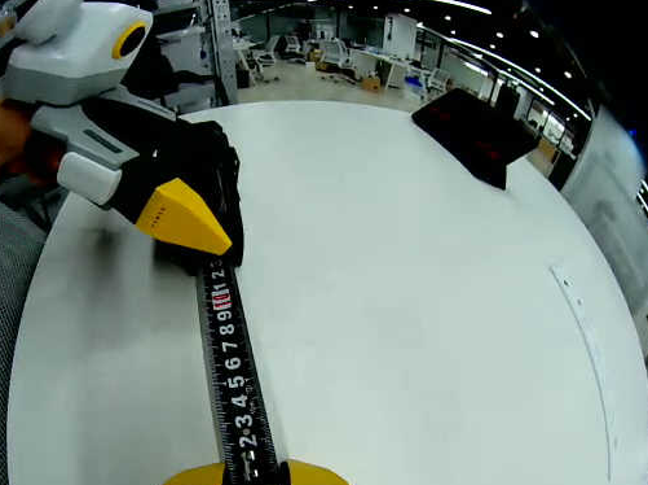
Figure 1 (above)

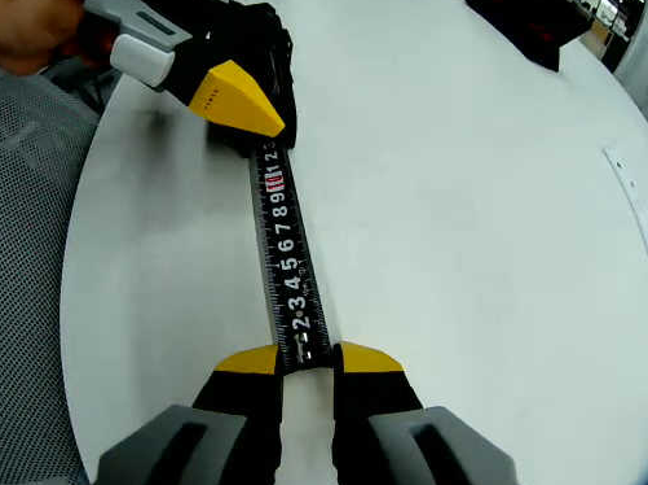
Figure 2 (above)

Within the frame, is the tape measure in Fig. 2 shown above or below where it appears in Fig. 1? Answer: above
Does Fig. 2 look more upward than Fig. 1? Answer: no
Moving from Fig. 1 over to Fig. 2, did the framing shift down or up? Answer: down
